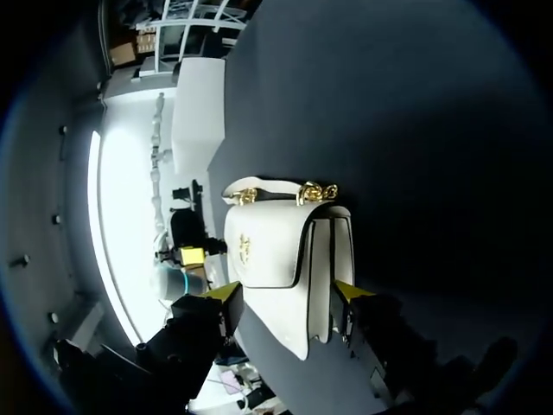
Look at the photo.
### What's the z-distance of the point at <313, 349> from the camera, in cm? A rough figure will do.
Around 21 cm.

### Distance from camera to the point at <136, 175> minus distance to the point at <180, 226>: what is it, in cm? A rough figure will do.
Around 174 cm.

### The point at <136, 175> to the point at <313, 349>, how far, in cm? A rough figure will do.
Around 309 cm.

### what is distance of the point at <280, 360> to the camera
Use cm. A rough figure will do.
Around 33 cm.

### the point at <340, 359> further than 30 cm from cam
No.

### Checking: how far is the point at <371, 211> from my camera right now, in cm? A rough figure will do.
Around 13 cm.

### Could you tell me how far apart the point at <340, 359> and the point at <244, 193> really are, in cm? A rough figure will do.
Around 27 cm.

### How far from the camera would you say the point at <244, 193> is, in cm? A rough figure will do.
Around 27 cm.

